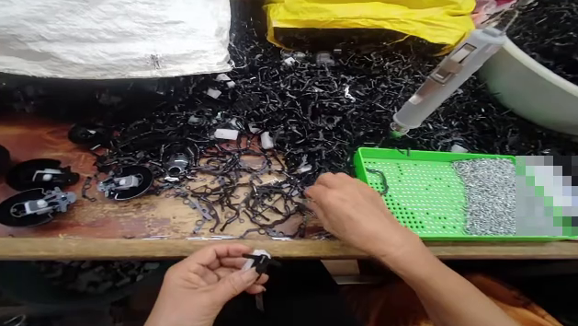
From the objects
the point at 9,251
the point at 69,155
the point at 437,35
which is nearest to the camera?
the point at 9,251

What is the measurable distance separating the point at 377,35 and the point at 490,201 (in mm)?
358

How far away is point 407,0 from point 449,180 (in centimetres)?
38.2

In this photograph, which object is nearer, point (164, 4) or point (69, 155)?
point (164, 4)

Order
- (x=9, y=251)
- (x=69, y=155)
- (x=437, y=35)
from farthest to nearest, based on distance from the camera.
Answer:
(x=437, y=35) > (x=69, y=155) > (x=9, y=251)

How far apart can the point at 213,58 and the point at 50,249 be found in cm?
30.8

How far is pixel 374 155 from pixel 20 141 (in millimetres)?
454

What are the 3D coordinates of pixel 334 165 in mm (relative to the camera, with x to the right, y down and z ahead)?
(58, 3, 381)

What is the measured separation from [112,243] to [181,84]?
10.52 inches

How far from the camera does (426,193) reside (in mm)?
403

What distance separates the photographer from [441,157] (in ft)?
1.417

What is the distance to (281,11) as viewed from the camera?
41.6cm

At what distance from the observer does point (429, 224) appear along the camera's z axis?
0.376 meters

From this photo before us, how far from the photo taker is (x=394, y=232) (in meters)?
0.270

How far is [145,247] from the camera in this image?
1.011 feet

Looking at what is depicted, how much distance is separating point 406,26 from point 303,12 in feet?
0.501

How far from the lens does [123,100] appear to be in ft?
1.273

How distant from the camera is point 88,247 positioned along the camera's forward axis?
29.8 cm

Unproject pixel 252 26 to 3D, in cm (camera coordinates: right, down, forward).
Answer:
(-6.7, -32.6, 48.3)

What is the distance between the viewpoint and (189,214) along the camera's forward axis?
34.1 cm

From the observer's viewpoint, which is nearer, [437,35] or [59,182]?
[59,182]

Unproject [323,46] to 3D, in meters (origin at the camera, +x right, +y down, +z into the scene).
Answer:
(0.058, -0.256, 0.453)

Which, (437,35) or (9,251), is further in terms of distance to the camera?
(437,35)
